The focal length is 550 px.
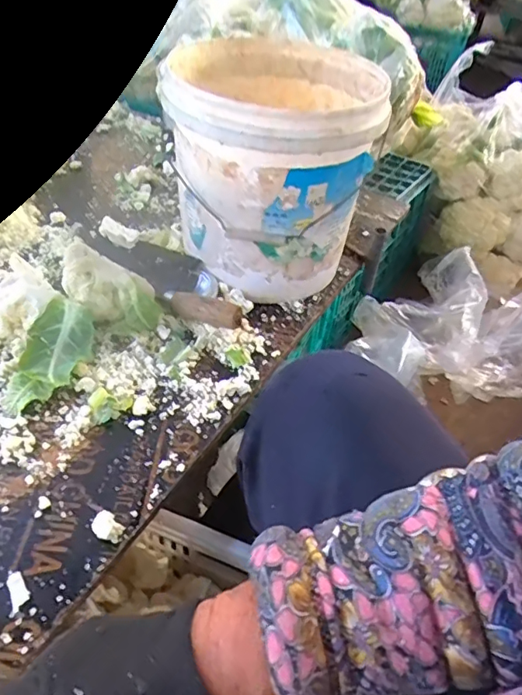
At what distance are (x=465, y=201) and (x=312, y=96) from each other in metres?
0.632

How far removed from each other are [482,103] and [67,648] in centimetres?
142.2

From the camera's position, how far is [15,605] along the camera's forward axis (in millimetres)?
434

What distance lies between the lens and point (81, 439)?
1.805 feet

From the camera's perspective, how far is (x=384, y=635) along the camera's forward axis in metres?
0.269

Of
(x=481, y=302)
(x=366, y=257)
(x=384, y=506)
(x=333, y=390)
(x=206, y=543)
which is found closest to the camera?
(x=384, y=506)

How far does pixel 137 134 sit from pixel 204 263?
48.3cm

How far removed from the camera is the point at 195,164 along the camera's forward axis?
0.623 m

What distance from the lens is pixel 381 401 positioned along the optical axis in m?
0.448

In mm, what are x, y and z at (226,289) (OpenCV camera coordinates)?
(-45, -75, 709)

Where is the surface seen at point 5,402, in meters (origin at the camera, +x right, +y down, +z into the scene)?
(-0.266, 0.058, 0.571)

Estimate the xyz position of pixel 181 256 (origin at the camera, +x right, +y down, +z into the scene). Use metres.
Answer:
(-0.105, -0.120, 0.720)

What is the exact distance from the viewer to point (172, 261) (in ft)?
2.338

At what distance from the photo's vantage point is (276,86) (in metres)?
0.765

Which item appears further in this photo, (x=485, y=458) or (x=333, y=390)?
(x=333, y=390)

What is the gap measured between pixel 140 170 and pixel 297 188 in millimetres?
410

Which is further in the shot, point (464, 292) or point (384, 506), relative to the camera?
point (464, 292)

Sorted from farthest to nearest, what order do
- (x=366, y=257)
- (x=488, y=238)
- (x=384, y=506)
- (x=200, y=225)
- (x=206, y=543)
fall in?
(x=488, y=238), (x=366, y=257), (x=200, y=225), (x=206, y=543), (x=384, y=506)

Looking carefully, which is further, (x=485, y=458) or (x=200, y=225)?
(x=200, y=225)

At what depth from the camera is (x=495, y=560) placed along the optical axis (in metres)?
0.276

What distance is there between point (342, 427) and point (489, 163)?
1.055 meters

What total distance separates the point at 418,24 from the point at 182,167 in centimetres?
195.4

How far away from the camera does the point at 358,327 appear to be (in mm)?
1130
